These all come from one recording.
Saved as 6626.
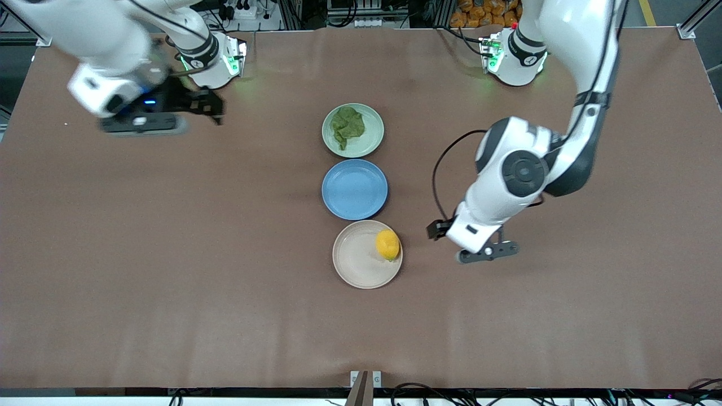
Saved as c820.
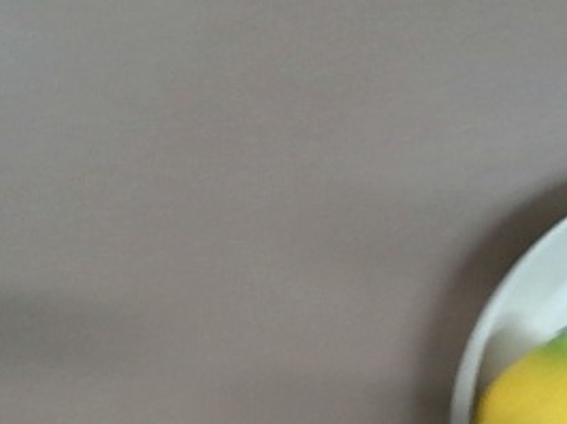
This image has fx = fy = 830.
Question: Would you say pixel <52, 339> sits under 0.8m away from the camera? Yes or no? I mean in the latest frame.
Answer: Yes.

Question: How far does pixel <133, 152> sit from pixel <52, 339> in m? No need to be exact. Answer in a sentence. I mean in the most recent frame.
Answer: The Euclidean distance from pixel <52, 339> to pixel <133, 152> measures 0.08m.

